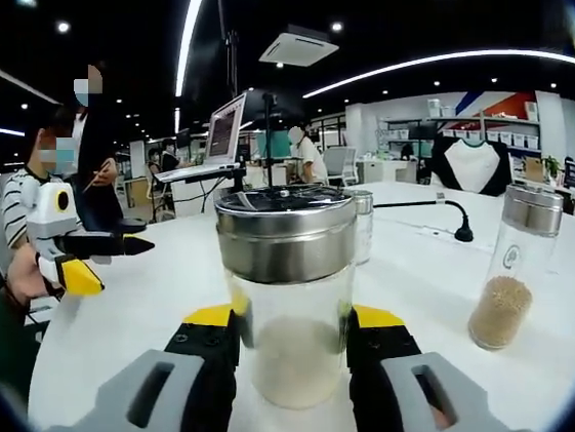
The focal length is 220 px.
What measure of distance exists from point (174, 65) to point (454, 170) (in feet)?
12.713

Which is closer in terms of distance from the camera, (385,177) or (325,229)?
(325,229)

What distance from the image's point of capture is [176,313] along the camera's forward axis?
0.181 metres

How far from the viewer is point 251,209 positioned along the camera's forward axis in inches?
2.63

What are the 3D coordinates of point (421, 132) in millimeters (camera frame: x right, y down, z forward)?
(2271, -1398, 2952)

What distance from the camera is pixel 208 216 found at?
21.39 inches

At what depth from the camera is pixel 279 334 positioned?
0.238 feet

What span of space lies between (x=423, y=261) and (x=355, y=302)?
0.426ft

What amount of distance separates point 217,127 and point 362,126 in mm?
5635

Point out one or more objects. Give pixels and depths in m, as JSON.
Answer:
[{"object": "white table", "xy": [429, 272], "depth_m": 0.216}, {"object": "seasoning bottle", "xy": [287, 303], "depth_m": 0.068}]

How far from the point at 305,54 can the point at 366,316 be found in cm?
352.4

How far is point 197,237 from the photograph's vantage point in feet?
1.291

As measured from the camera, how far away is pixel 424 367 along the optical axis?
0.046 m

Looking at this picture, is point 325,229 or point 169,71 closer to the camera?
point 325,229

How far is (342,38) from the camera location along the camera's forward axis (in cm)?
236.3

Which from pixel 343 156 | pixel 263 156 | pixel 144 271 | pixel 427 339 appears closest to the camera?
pixel 427 339

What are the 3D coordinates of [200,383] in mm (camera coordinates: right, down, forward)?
(-26, 50, 46)

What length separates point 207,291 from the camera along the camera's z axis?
0.725 ft
